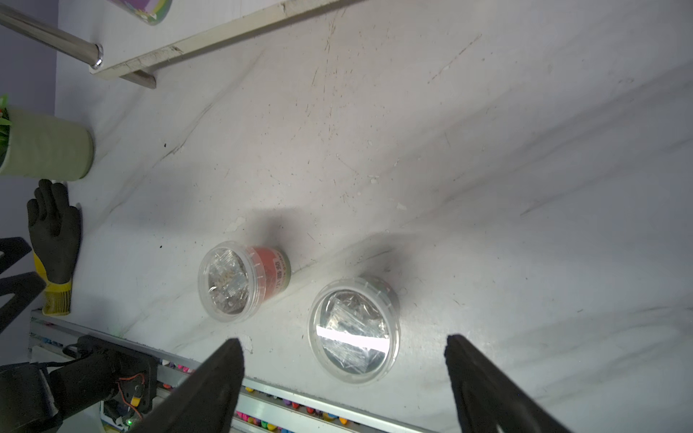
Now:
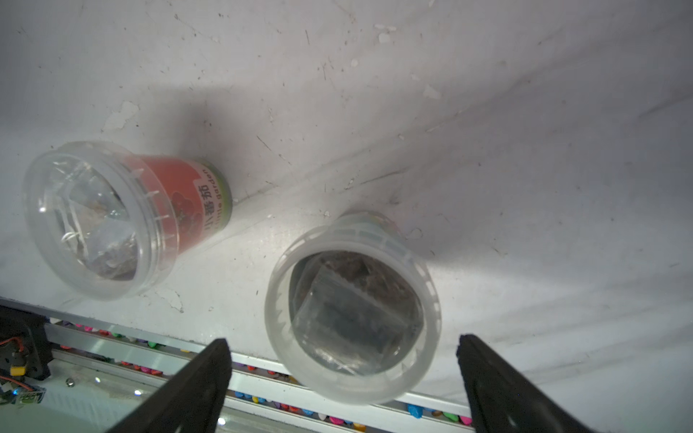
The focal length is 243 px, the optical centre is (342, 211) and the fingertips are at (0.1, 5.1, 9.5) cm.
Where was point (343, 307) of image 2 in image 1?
[348, 325]
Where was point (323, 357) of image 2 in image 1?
[339, 359]
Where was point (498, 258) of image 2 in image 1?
[459, 307]
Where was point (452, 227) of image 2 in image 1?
[425, 286]
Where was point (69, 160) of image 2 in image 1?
[223, 249]
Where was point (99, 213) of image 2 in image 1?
[230, 275]
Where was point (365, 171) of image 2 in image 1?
[368, 251]
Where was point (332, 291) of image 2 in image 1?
[342, 314]
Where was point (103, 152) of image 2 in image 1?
[237, 245]
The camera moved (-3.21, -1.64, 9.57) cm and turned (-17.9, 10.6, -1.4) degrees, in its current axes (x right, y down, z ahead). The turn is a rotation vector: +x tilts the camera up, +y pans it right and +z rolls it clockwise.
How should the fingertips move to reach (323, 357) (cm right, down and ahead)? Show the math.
Match in image 1: (339, 359)
Lens distortion: small
With the camera's turn undone = (339, 359) rotated by (17.9, -10.6, 1.4) degrees = (294, 270)
Disparity in y = 270 - 357 = -87 px
Pixels from centre = 270 - 211 = 59 px
Depth = (focal length * move down - pixels from centre * move ahead) / disparity = (243 * (-1.64) - 59 * 9.57) / (-87) = (-398.52 - 564.63) / (-87) = -963.15 / (-87) = 11.1 cm
Right of the camera ≈ -0.8 cm
Down from the camera ≈ 6.2 cm
From the fingertips = (right, down, depth) - fingertips = (-0.8, 6.2, 11.1) - (0.1, 5.1, 9.5) = (-0.9, 1.1, 1.6) cm
Between the fingers? maybe
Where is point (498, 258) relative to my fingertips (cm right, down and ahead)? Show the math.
Match in image 1: (459, 307)
Lens distortion: small
With the camera's turn undone = (459, 307) rotated by (17.9, -10.6, 1.4) degrees = (400, 225)
Disparity in x = 400 - 498 = -98 px
Pixels from centre = 400 - 342 = 58 px
Depth = (focal length * move right - pixels from centre * move ahead) / disparity = (243 * (-3.21) - 58 * 9.57) / (-98) = (-780.03 - 555.06) / (-98) = -1335.09 / (-98) = 13.6 cm
Right of the camera ≈ 8.8 cm
Down from the camera ≈ 2.5 cm
From the fingertips = (right, down, depth) - fingertips = (8.8, 2.5, 13.6) - (0.1, 5.1, 9.5) = (8.7, -2.6, 4.1) cm
Between the fingers? no
